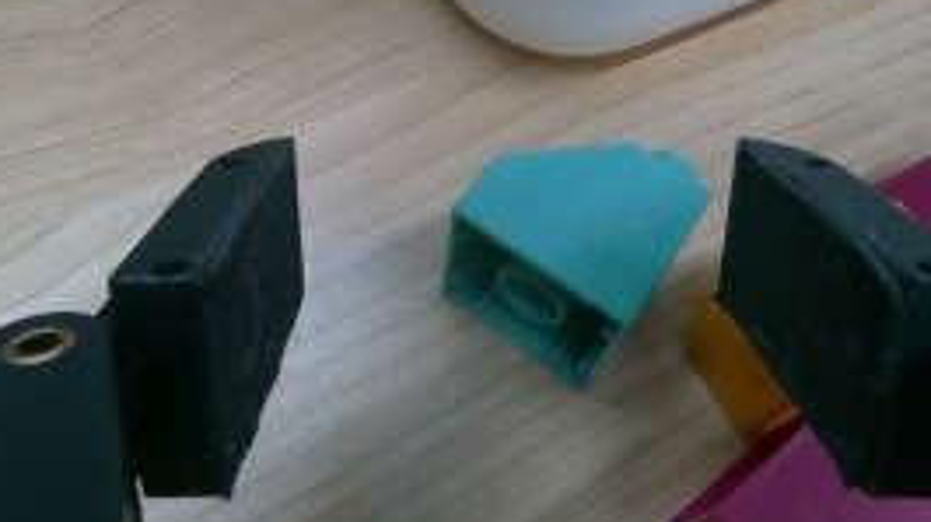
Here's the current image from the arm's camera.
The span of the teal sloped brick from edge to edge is 31mm.
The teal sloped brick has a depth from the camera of 114mm.
